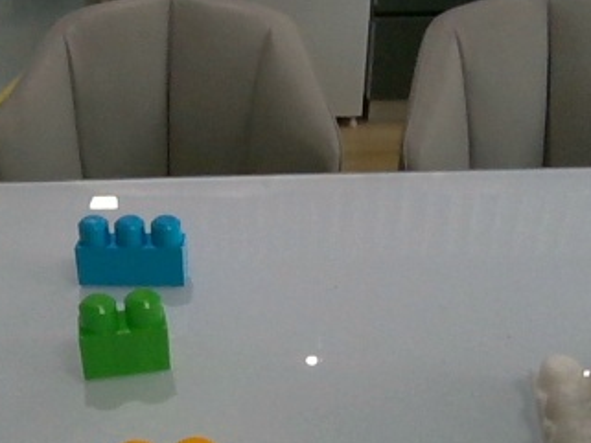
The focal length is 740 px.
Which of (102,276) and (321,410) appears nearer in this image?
(321,410)

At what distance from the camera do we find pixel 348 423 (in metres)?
0.488

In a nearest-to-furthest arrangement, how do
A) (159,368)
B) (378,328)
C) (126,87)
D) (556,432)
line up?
(556,432)
(159,368)
(378,328)
(126,87)

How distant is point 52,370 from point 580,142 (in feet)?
2.769

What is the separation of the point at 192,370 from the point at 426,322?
0.197m

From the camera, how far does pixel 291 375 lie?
53.3 centimetres

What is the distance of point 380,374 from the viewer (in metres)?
0.540

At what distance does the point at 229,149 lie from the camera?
1.059 metres

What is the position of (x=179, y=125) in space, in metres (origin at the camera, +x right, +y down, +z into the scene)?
(-0.170, -0.138, 1.076)

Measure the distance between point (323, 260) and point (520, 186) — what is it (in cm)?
30.7

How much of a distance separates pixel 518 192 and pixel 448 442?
463mm

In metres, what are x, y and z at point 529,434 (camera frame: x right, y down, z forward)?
(0.150, 0.138, 0.483)

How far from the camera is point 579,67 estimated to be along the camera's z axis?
1.088m

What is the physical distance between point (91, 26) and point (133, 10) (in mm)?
66

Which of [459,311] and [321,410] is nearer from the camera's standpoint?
[321,410]

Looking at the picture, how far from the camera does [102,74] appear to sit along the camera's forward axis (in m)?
1.043

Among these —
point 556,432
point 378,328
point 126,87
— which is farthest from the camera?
point 126,87

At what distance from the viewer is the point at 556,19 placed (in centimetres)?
110.4

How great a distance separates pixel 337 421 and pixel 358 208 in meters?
0.367

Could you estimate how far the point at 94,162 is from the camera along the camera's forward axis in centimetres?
105.8

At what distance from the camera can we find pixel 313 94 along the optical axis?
101.2 centimetres

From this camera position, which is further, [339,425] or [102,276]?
[102,276]

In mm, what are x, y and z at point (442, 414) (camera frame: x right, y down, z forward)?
(99, 131, 500)
